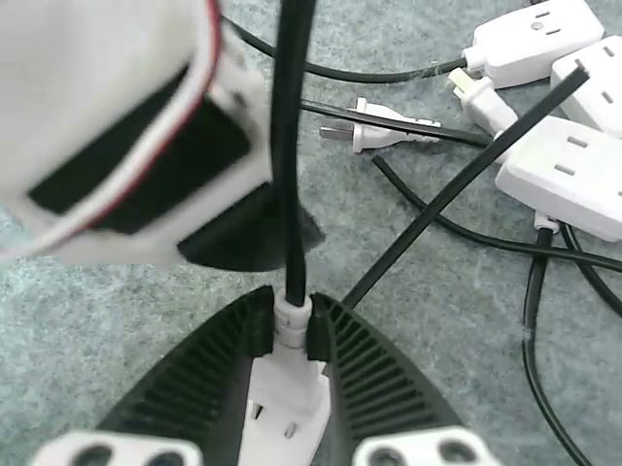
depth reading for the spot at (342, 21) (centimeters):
24
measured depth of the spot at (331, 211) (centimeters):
19
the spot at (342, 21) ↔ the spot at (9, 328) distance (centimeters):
22
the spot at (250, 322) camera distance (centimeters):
11
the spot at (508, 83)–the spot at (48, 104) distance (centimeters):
20
